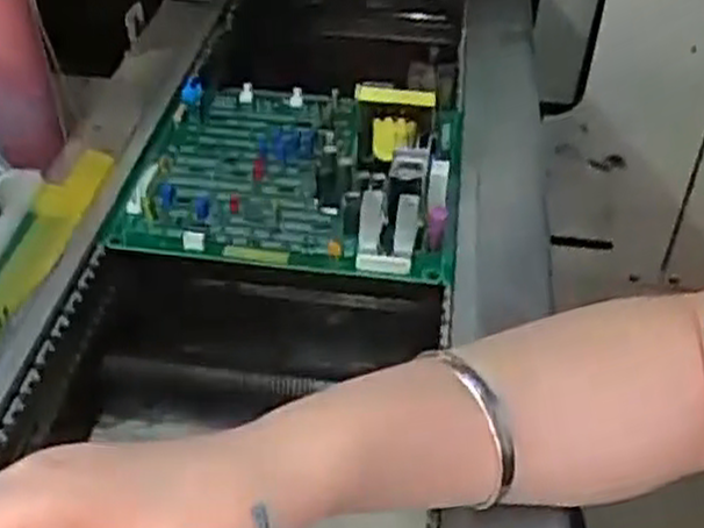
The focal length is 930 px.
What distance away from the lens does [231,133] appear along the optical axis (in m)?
0.58

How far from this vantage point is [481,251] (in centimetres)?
77.6

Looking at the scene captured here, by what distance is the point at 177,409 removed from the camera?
53.0 centimetres

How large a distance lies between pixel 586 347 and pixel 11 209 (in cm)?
29.7

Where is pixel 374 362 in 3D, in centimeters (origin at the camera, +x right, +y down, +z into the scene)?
(1.4, 6.2, 58.9)

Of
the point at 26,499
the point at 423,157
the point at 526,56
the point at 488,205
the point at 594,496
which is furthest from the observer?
the point at 488,205

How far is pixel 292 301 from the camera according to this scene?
579mm

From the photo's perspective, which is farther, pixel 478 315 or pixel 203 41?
pixel 478 315

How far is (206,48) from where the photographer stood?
0.66 m

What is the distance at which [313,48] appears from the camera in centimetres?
87.0

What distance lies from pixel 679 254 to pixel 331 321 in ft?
1.26

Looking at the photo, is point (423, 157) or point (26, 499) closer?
point (26, 499)

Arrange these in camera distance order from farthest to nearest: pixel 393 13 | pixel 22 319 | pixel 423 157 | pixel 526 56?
1. pixel 393 13
2. pixel 526 56
3. pixel 423 157
4. pixel 22 319

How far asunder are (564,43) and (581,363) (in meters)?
0.60

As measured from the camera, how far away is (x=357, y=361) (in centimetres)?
58.7

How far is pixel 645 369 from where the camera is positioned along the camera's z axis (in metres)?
0.35

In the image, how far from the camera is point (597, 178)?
2.490ft

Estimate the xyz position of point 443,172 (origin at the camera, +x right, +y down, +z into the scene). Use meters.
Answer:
(0.050, -0.050, 0.518)

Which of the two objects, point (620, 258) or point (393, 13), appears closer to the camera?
point (620, 258)

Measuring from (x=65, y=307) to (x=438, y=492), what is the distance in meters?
0.23

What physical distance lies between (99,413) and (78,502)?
0.30 m

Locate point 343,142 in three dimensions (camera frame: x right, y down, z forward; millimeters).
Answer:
(-6, -74, 573)

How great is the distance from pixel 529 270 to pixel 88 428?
1.341ft
